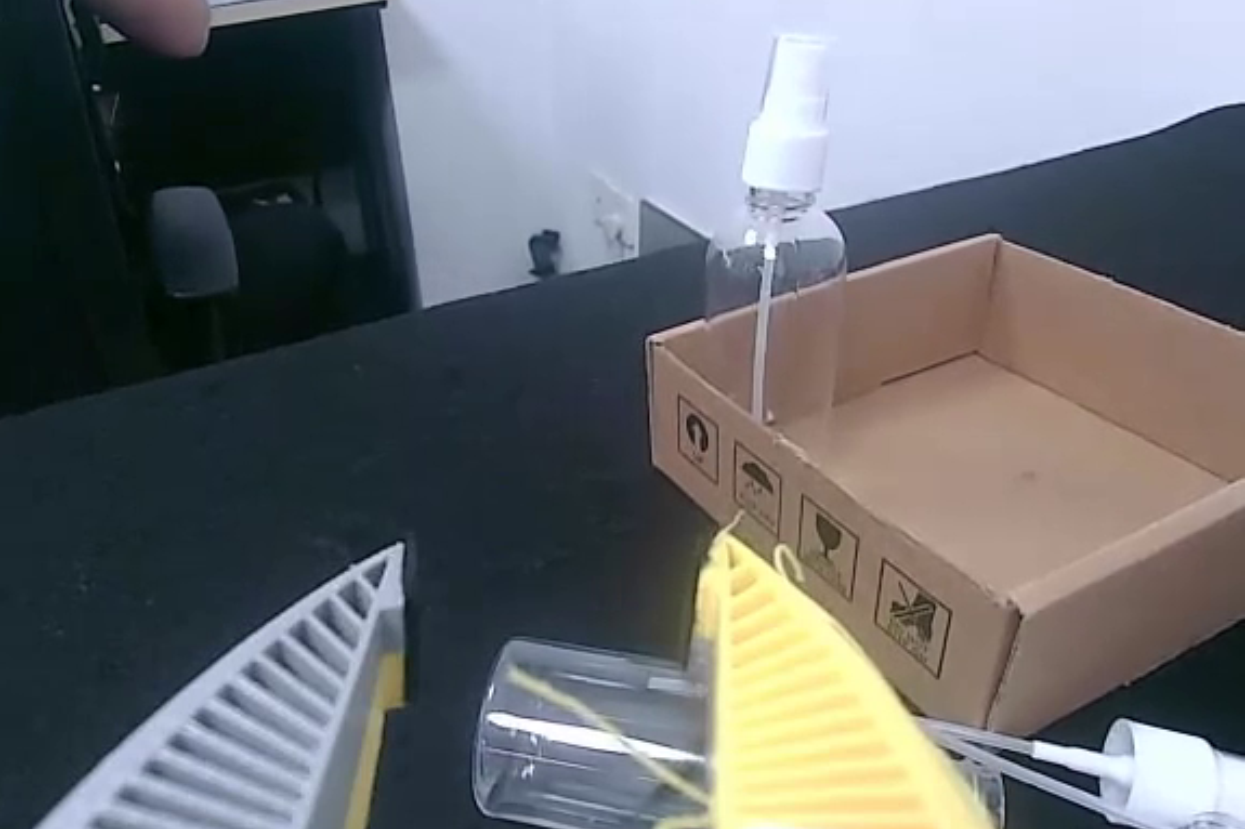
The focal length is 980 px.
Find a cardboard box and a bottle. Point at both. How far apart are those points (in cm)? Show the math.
Cardboard box: pixel (1016, 514), depth: about 34.0 cm
Bottle: pixel (776, 262), depth: about 31.1 cm
Offset in the image plane: about 12.2 cm
Depth offset = 34.0 - 31.1 = 2.9 cm
Straight-line distance = sqrt(offset in the image plane^2 + depth offset^2) = sqrt(12.2^2 + 2.9^2) = 12.5 cm
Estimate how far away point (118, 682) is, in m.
0.30
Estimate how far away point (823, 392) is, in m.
0.34
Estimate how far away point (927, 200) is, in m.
0.60
